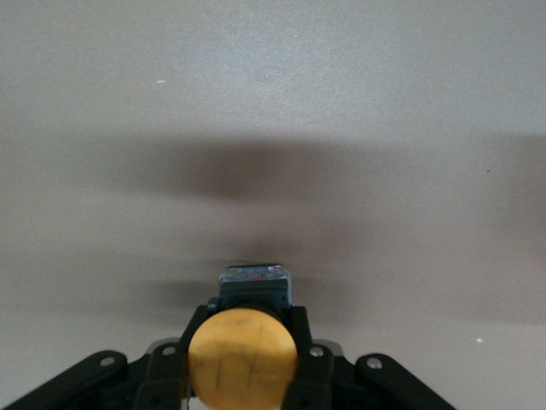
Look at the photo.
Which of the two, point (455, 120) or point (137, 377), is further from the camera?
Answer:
point (455, 120)
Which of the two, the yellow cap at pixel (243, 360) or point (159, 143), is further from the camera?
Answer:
point (159, 143)
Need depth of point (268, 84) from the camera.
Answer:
16.4cm
